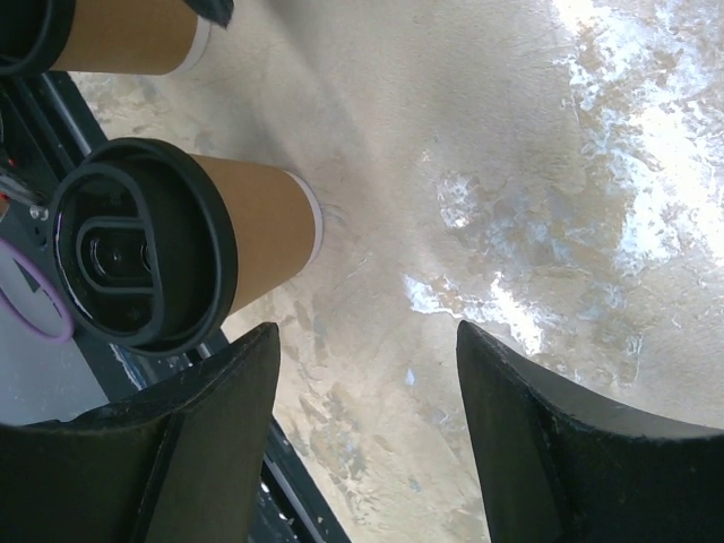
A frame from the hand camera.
Suppose a caption reads 'the cup appears on the right side of the black lid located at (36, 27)'. Is the caption in error?
Answer: no
Reading this image like a line of English text, which would you reach first, the black lid or the cup?
Answer: the black lid
Treated as a south-up map, would the black lid lie to the south of the cup?
Answer: yes
